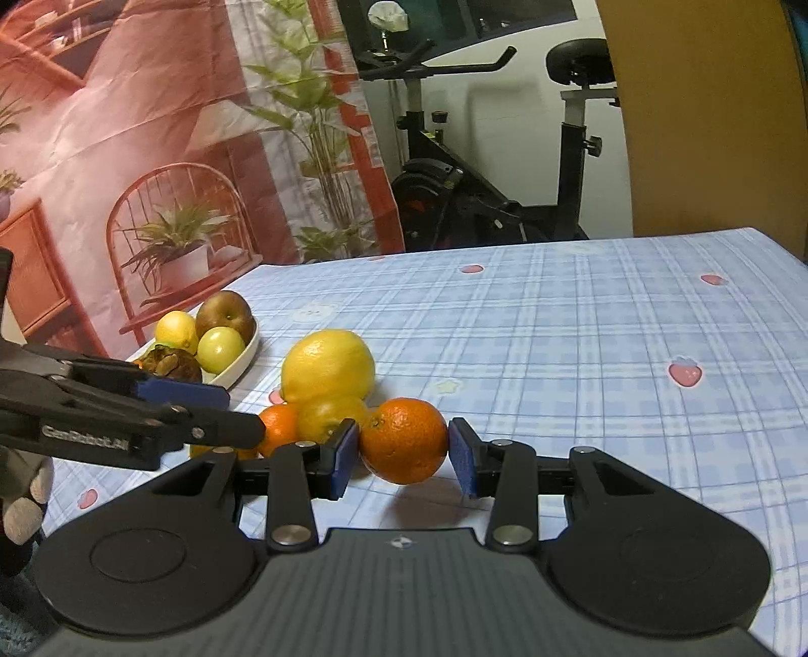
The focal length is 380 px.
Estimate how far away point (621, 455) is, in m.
0.167
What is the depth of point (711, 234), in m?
0.367
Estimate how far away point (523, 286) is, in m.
0.359
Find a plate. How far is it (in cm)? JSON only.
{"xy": [228, 373], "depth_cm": 29.8}
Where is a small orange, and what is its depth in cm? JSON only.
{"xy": [402, 438], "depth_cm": 12.9}
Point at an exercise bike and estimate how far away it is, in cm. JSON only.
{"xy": [447, 201], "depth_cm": 118.1}
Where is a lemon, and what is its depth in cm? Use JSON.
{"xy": [329, 363], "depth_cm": 22.8}
